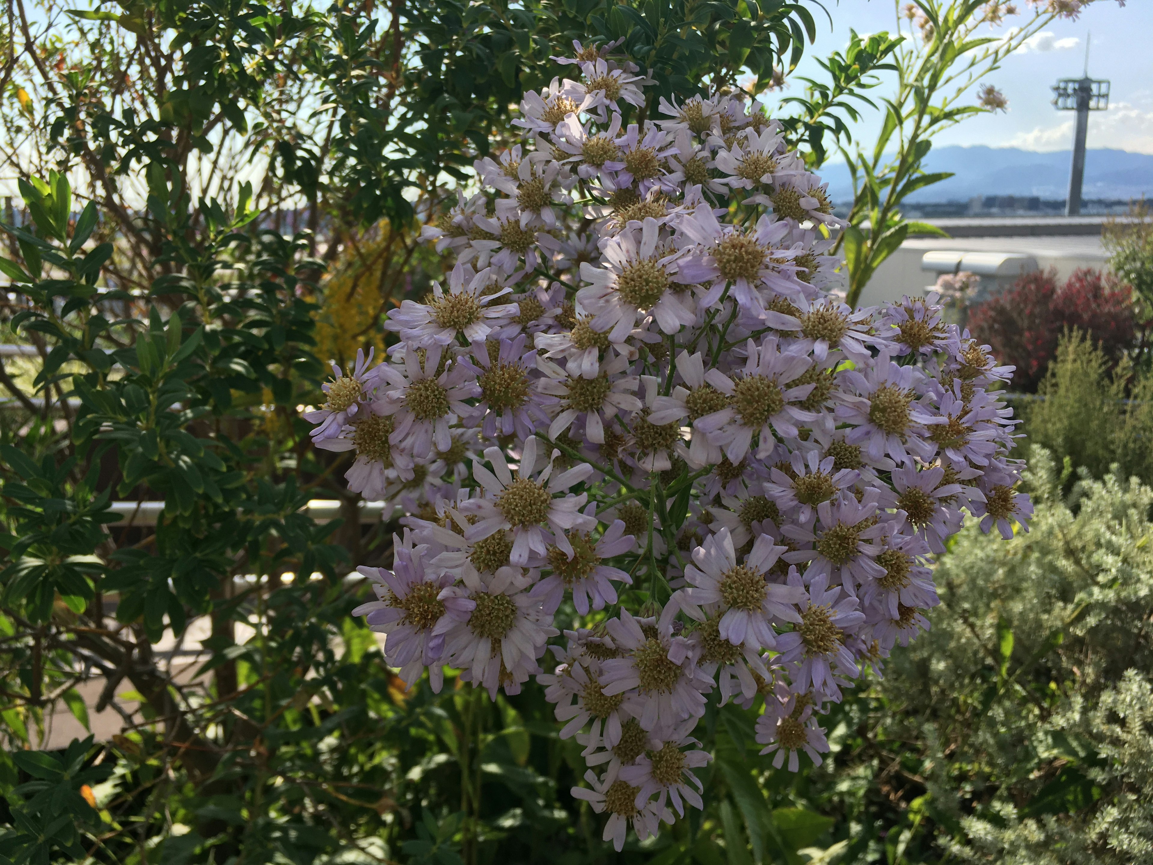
- Does the width of the pale purple flower cluster exceed 9.6 centimeters?
a: No b: Yes
- b
- Roughly how far is the pale purple flower cluster located at x=662, y=443 from the daisy-like flower located at x=408, y=612 in the actual scene?
a: 9.0 centimeters b: 5.4 centimeters
- a
- Length of the daisy-like flower located at x=408, y=612 (longest side)?
a: 10.8 centimeters b: 16.3 centimeters c: 7.1 centimeters d: 4.7 centimeters
- d
